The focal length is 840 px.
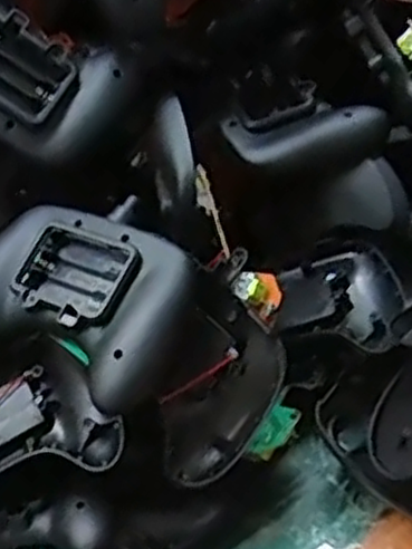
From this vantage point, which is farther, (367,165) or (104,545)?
(367,165)

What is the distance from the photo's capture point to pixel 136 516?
44.9 cm

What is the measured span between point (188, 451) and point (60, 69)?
214 millimetres

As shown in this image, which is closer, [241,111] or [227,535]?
[227,535]

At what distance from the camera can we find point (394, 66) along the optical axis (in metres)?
0.498

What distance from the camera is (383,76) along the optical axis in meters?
0.510

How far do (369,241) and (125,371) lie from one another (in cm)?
18.4

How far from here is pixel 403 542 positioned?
42.6cm

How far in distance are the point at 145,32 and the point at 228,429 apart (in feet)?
0.724

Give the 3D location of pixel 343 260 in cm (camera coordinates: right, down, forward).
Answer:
(8.1, -0.8, 50.4)

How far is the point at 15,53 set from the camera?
45.2 centimetres

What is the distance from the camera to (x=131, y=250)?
1.353 feet

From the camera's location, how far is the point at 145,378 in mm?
380

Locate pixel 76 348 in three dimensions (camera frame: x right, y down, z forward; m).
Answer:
(-0.063, 0.036, 0.406)

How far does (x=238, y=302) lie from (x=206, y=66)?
0.160 metres

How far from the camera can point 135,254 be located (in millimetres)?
411

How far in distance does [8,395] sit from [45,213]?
9.8 centimetres

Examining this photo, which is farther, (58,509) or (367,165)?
(367,165)

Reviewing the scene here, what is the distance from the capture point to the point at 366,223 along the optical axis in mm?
487

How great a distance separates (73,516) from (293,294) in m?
0.181

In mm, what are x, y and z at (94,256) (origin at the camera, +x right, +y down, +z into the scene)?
(-56, -9, 419)
